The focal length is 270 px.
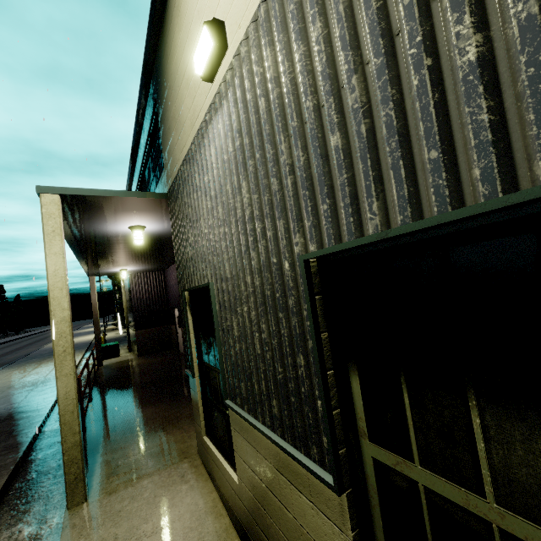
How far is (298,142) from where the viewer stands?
5.92ft

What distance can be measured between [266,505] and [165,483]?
2626 millimetres

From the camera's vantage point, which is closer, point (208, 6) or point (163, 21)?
point (208, 6)

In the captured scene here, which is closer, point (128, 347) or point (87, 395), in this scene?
point (87, 395)

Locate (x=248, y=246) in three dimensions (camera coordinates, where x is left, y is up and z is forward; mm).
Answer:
(213, 229, 2566)

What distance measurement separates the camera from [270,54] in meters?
2.00

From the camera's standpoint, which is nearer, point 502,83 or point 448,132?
point 502,83

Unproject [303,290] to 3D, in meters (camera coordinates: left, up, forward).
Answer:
(-0.23, -0.14, 1.90)

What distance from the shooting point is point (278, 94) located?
1949mm

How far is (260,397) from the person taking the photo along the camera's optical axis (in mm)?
2615

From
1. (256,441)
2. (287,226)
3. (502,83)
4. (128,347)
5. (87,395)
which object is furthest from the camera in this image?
(128,347)

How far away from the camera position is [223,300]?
3234 millimetres

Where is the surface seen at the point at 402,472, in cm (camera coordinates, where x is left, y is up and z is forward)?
(-74, -114, 152)

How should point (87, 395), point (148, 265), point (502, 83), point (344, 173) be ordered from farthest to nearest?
point (148, 265) → point (87, 395) → point (344, 173) → point (502, 83)

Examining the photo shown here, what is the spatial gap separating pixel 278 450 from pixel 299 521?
52 centimetres

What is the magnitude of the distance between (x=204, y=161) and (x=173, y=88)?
1925 mm

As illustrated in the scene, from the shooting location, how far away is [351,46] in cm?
139

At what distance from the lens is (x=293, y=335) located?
6.72 feet

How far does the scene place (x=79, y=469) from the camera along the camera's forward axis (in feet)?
13.7

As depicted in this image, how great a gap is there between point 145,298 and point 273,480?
51.4 ft

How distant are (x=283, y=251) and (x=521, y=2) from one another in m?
1.56

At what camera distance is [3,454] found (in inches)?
255

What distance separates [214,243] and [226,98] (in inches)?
60.9
